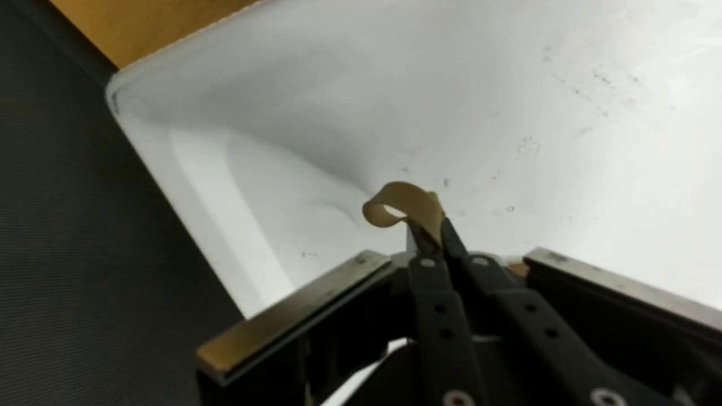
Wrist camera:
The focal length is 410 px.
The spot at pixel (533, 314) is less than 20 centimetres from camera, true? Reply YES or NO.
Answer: YES
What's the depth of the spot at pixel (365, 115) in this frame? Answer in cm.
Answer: 20.5 centimetres
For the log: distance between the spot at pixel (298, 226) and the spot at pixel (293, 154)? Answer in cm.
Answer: 4.5 centimetres
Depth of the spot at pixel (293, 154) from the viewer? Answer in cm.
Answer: 22.1 centimetres
